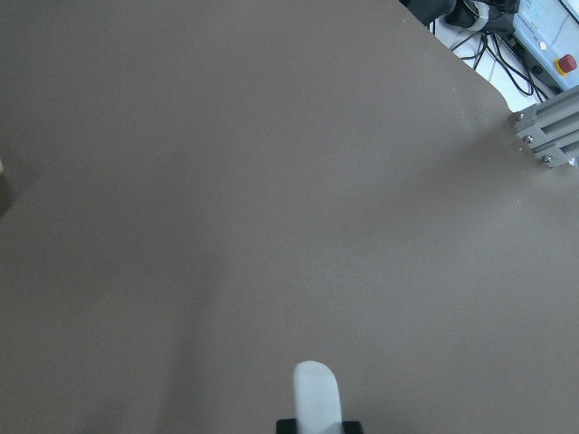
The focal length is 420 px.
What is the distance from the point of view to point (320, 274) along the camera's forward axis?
284 mm

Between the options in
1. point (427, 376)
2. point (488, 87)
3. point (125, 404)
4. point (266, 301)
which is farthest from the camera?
point (488, 87)

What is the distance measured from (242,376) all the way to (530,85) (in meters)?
0.712

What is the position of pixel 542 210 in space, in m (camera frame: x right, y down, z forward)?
(0.260, -0.010, 0.432)

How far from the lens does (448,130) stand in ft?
1.287

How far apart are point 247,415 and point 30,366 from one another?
4.45 inches

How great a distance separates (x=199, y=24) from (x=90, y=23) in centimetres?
7.1

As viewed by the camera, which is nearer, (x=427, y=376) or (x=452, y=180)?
(x=427, y=376)

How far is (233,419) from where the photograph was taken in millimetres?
231

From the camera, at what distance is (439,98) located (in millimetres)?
399

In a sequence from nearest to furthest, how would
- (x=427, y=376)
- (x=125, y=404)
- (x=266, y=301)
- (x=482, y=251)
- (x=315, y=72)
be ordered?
(x=125, y=404)
(x=266, y=301)
(x=427, y=376)
(x=315, y=72)
(x=482, y=251)

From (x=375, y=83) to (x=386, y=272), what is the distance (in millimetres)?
164

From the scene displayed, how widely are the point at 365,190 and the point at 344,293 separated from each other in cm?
8.3

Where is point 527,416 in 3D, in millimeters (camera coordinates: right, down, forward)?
(195, 161, 343)

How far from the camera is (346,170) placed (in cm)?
31.9

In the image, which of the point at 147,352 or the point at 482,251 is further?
the point at 482,251

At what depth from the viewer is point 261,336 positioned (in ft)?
0.826

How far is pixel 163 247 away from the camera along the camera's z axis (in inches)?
9.38

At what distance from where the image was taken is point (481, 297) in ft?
1.160

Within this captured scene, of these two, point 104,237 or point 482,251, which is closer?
point 104,237

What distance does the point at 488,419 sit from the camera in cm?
32.1

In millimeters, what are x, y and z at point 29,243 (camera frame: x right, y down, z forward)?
(-128, 12, 207)

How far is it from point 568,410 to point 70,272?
0.415m
